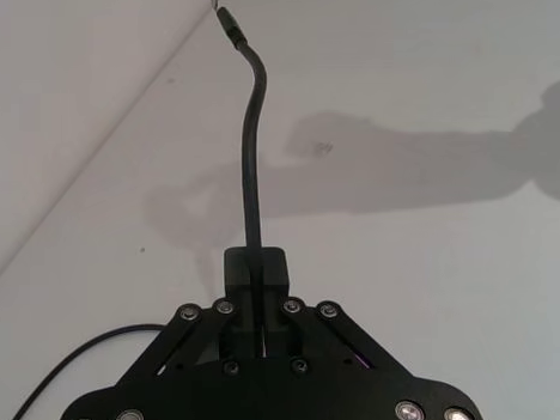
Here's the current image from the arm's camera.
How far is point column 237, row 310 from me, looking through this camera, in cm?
14.3
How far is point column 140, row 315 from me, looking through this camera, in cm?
35.7
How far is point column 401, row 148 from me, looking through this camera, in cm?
44.2
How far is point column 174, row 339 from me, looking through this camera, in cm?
13.2
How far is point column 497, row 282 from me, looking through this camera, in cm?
32.3
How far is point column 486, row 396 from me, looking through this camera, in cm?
26.7
